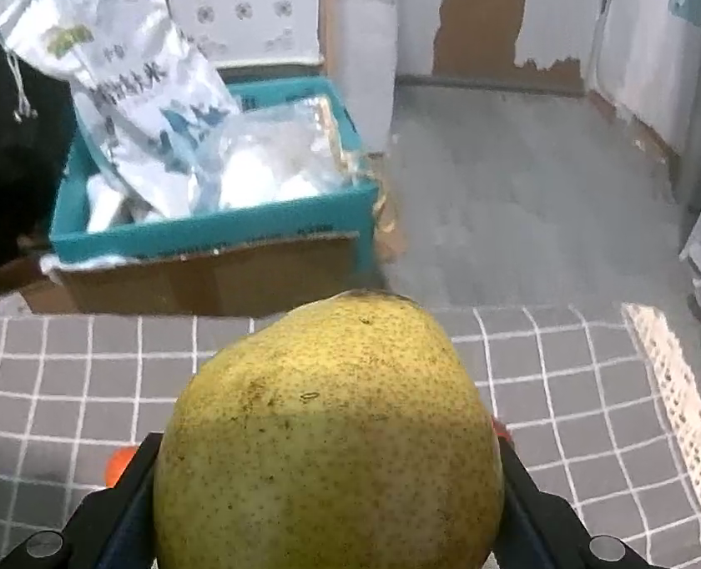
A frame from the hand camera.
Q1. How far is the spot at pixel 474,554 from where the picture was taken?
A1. about 7.9 cm

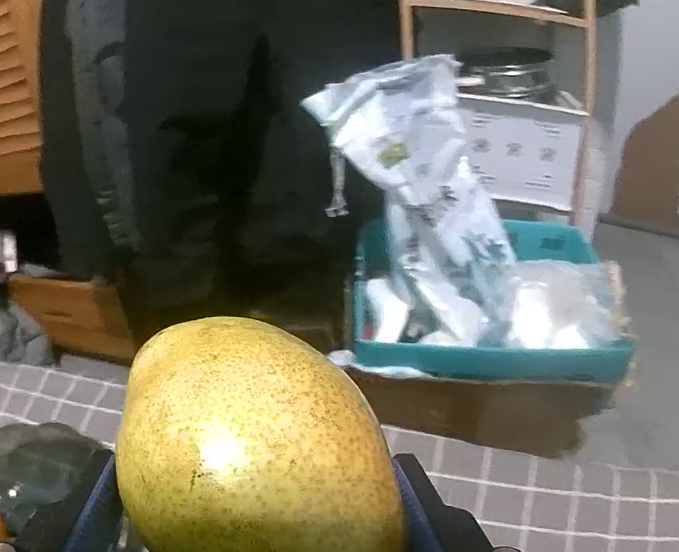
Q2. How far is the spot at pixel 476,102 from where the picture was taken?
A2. about 67.3 cm

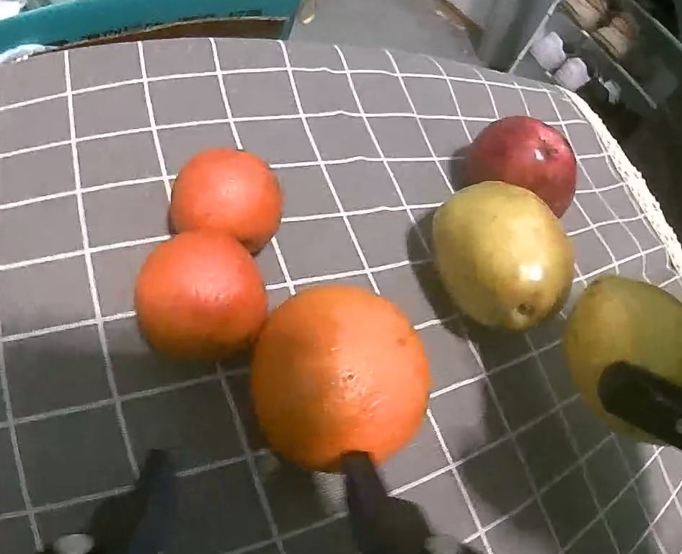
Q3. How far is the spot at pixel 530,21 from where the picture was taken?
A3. about 114.4 cm

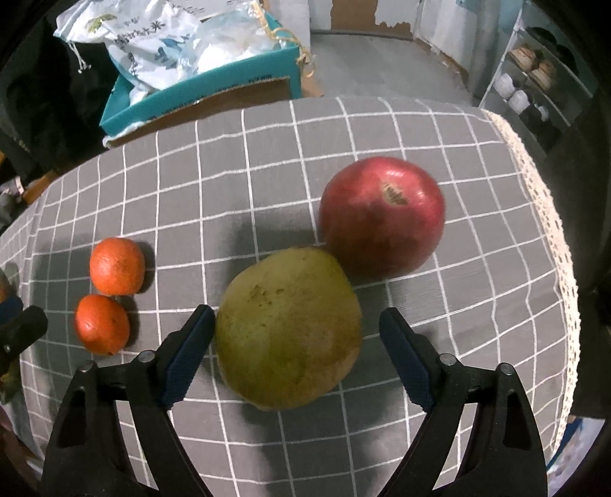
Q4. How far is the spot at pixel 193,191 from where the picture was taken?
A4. about 16.7 cm

